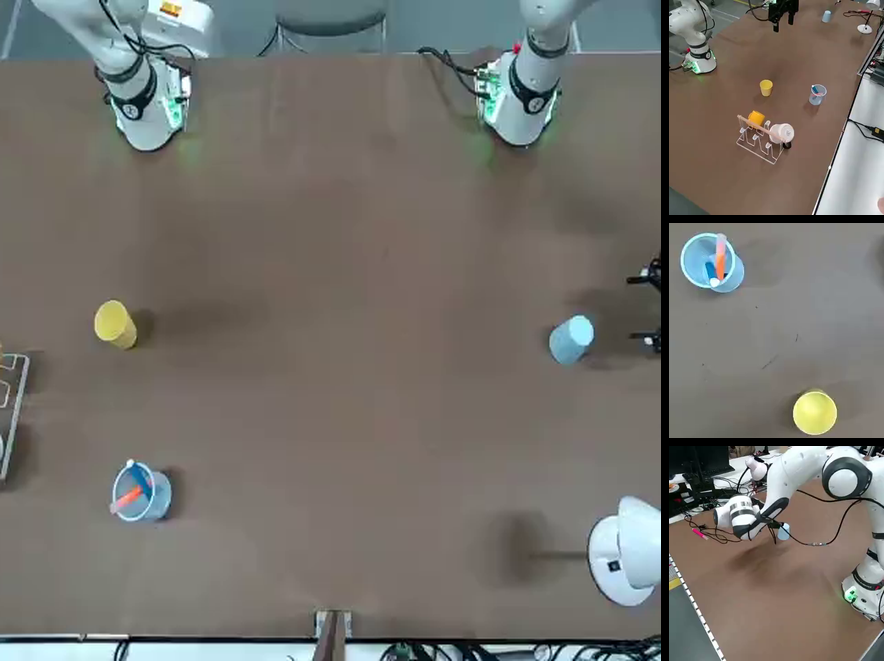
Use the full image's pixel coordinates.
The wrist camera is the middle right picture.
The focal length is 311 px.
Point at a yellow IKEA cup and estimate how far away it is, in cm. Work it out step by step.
Location: (813, 412)
Opposite edges: (798, 429), (830, 397)
Span in pixels = sqrt((830 - 798)^2 + (429 - 397)^2) = 45 px
True span: about 8.4 cm
Depth = focal length * true span / span in pixels = 311 * 8.4 / 45 = 58.1 cm
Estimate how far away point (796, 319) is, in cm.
61.3
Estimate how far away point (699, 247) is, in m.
0.53
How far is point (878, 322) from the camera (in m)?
0.62
